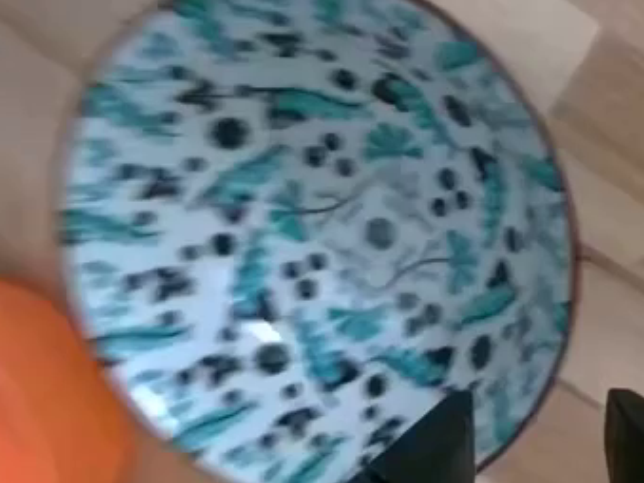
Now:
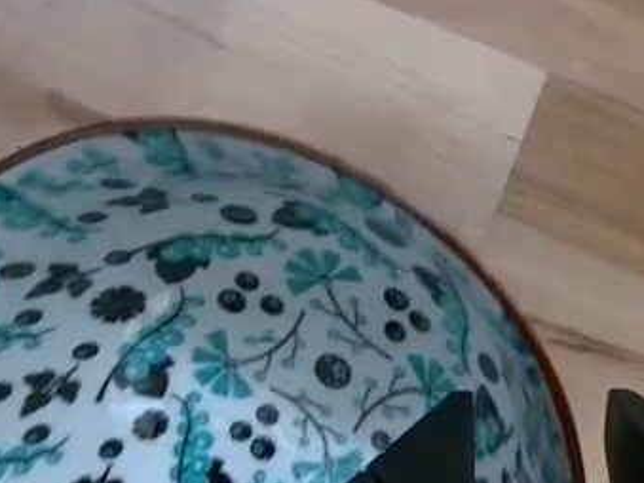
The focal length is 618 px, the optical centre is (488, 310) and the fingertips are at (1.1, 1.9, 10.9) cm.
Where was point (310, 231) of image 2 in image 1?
[394, 106]
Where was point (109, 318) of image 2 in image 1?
[221, 143]
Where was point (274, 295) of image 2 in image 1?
[350, 159]
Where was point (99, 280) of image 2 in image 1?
[225, 106]
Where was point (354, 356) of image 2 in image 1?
[400, 224]
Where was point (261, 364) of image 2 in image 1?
[323, 216]
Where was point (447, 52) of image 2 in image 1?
out of view
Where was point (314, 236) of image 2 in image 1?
[396, 112]
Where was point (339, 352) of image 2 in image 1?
[389, 218]
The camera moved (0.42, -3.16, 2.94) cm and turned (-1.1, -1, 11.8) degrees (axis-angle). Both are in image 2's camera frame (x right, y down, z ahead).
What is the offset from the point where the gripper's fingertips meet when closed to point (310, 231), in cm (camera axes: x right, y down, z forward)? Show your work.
In image 1: (394, 106)
Lens distortion: small
Without the rotation = (394, 106) rotated by (1.1, 1, -11.8) degrees = (363, 116)
Shift in y = 116 - 231 = -115 px
Pixels from centre = 116 - 310 = -194 px
Depth = (focal length × move down - pixels from centre × move ahead) / shift = (618 × (-3.16) - (-194) × 2.94) / (-115) = (-1952.88 - (-570.36)) / (-115) = -1382.52 / (-115) = 12.0 cm
Right of the camera = (x - centre x) × depth / focal length = (310 - 488) × 12.0 / 618 = -3.5 cm
Down from the camera = (y - centre y) × depth / focal length = (231 - 310) × 12.0 / 618 = -1.5 cm
Offset = (right, down, depth) - fingertips = (-3.5, -1.5, 12.0) - (1.1, 1.9, 10.9) = (-4.6, -3.4, 1.1) cm
Between the fingers? no
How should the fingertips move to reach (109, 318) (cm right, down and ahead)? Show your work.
In image 1: (221, 143)
Lens distortion: small
Without the rotation = (221, 143) rotated by (1.1, 1, -11.8) degrees = (203, 189)
Shift in y = 189 - 318 = -129 px
Pixels from centre = 189 - 310 = -121 px
Depth = (focal length × move down - pixels from centre × move ahead) / shift = (618 × (-3.16) - (-121) × 2.94) / (-129) = (-1952.88 - (-355.74)) / (-129) = -1597.14 / (-129) = 12.4 cm
Right of the camera = (x - centre x) × depth / focal length = (109 - 488) × 12.4 / 618 = -7.6 cm
Down from the camera = (y - centre y) × depth / focal length = (318 - 310) × 12.4 / 618 = 0.2 cm
Offset = (right, down, depth) - fingertips = (-7.6, 0.2, 12.4) - (1.1, 1.9, 10.9) = (-8.7, -1.7, 1.5) cm
Between the fingers? no
